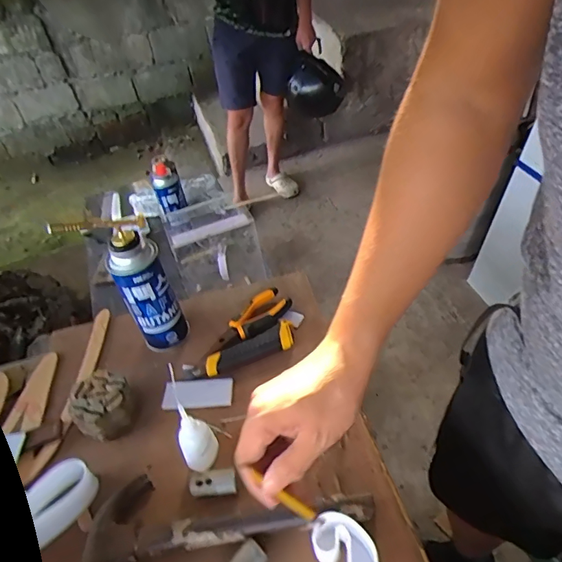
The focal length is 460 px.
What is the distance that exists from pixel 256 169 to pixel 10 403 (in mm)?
2014

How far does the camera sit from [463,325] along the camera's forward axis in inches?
59.93

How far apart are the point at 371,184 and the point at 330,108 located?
42.5cm

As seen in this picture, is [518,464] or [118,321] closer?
[518,464]

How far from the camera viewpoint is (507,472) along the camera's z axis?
1.462 feet

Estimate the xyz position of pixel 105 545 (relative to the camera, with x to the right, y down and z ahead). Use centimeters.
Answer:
(-17.9, 27.0, 46.8)

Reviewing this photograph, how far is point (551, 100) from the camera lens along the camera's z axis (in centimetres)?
22.7

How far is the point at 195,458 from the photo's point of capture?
51.3 centimetres

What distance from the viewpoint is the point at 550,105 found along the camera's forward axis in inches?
8.99

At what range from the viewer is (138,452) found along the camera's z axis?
56.7cm

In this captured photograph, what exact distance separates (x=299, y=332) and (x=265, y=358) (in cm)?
6.5

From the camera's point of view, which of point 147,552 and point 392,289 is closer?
point 392,289

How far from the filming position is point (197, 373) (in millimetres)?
631

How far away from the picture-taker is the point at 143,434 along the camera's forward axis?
22.94 inches

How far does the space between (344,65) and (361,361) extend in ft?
7.487

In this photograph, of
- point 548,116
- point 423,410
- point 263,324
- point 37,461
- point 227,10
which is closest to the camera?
point 548,116

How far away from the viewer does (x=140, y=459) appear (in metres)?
0.559

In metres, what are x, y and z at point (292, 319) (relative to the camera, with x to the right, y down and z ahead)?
(0.017, 0.057, 0.679)

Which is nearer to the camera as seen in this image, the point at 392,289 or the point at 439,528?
the point at 392,289

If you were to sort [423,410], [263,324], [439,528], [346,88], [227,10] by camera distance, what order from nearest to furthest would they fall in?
[263,324] → [439,528] → [423,410] → [227,10] → [346,88]

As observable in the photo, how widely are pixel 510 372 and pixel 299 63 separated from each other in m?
1.734

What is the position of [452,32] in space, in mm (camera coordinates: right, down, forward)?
(114, -166, 306)

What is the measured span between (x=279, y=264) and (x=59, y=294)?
3.006 ft
